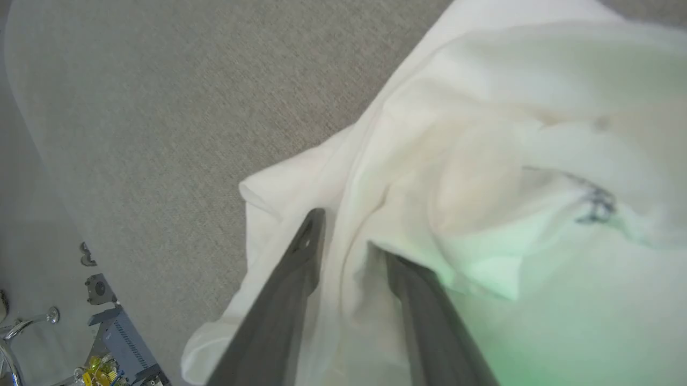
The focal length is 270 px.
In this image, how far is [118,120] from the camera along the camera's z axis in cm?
16.3

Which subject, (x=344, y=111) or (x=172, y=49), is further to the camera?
(x=172, y=49)

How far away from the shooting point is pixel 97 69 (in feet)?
0.56

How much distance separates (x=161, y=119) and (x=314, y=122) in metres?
0.10

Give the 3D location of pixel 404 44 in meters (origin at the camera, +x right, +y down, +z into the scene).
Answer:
(0.027, -0.064, 0.113)

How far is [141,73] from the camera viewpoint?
157 mm

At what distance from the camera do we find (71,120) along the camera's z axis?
0.18m

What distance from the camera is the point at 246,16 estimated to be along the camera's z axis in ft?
0.44

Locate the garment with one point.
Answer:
(482, 134)

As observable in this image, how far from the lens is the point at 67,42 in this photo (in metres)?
0.18

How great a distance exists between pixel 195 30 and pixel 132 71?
5.4 centimetres

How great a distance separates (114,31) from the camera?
165mm

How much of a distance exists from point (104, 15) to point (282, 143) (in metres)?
0.17

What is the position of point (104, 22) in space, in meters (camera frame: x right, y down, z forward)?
(-0.161, -0.115, 0.168)

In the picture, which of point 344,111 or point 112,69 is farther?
point 112,69

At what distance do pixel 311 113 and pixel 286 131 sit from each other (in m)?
0.01

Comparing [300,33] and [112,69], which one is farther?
[112,69]

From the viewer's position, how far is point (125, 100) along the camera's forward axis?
162 mm
